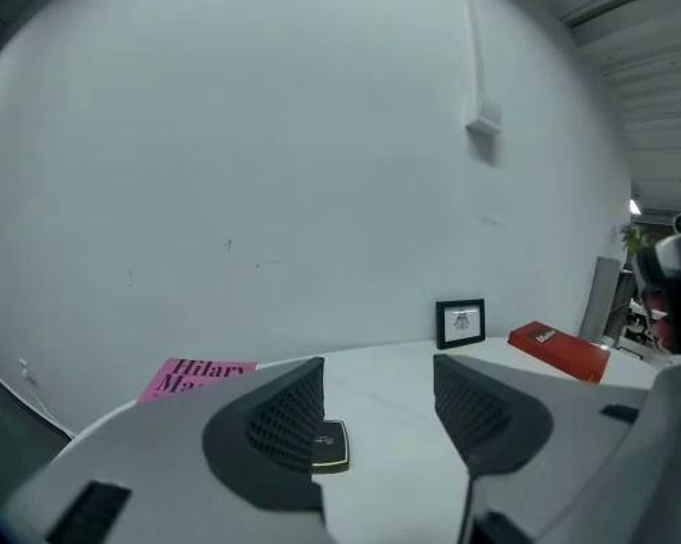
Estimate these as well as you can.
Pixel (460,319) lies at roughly 44.0 centimetres from the camera.
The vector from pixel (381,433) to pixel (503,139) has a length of 70.5 centimetres.
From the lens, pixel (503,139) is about 37.5 centimetres away.
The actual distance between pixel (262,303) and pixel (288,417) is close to 35.0 centimetres.
